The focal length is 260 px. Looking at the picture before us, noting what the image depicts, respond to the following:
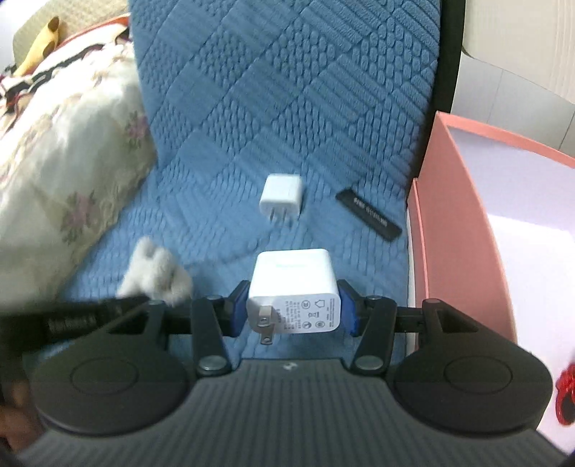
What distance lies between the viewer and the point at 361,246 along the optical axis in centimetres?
25.9

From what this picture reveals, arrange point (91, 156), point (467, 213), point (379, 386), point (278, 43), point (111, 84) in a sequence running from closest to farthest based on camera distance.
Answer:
1. point (379, 386)
2. point (467, 213)
3. point (278, 43)
4. point (91, 156)
5. point (111, 84)

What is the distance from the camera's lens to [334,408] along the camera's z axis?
0.041m

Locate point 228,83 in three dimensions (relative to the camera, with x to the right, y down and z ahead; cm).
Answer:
(-7.3, -15.6, 26.9)

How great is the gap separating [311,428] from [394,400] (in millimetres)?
18

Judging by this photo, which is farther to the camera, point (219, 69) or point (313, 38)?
point (219, 69)

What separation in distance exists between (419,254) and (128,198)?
1.207 feet

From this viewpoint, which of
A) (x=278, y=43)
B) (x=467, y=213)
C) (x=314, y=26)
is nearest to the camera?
(x=467, y=213)

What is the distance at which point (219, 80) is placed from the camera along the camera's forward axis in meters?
0.267

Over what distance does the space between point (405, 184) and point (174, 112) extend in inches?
12.01

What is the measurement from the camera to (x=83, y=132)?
0.242 m

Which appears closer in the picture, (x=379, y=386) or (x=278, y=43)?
(x=379, y=386)

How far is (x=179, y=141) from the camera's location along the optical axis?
324 millimetres

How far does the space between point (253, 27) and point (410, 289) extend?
1.002ft

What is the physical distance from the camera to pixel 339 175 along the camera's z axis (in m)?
0.311

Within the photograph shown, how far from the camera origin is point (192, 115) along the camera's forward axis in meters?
0.297

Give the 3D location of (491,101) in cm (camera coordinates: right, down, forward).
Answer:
(69.3, -41.1, 65.4)

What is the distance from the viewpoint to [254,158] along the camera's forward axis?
0.319 metres

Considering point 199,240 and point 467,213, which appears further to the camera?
point 199,240

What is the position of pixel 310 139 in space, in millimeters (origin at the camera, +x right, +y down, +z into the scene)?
(21, -94, 299)

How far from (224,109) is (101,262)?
233mm

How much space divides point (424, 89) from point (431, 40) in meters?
0.052

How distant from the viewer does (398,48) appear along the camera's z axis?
194 mm
